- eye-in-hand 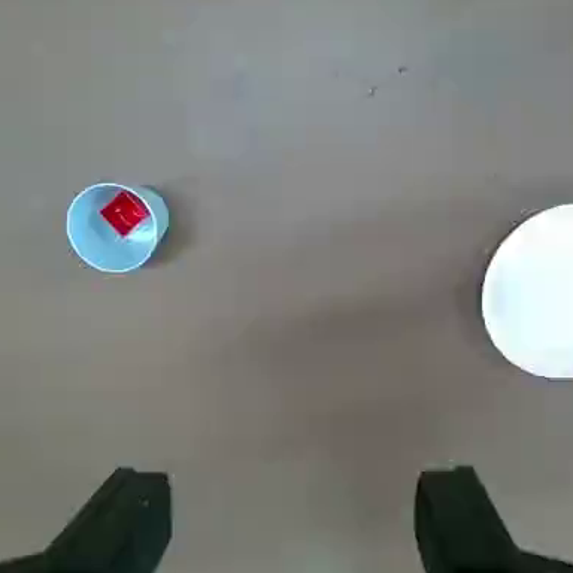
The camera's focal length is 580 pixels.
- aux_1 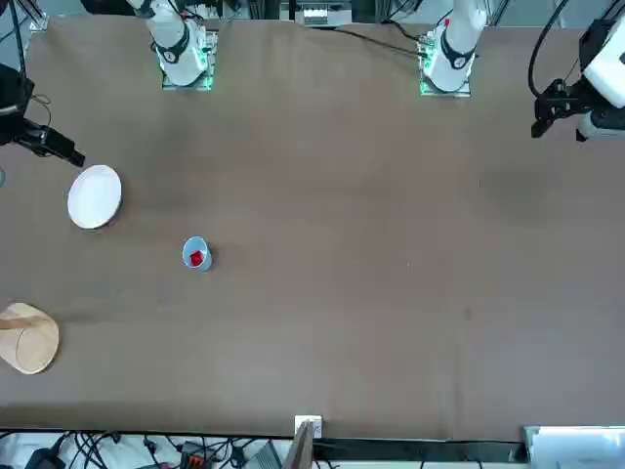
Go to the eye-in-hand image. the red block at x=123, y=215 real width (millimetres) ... 36
